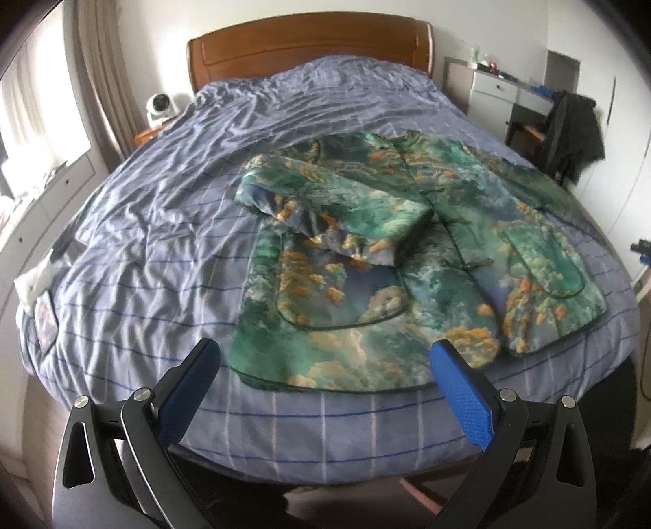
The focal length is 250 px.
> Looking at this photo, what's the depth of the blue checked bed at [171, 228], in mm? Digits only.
402
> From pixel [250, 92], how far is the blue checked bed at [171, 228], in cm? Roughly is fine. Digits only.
128
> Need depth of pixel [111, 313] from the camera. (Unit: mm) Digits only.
275
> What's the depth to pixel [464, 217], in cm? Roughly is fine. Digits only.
35
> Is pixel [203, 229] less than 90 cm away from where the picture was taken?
Yes
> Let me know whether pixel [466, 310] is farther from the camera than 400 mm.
No
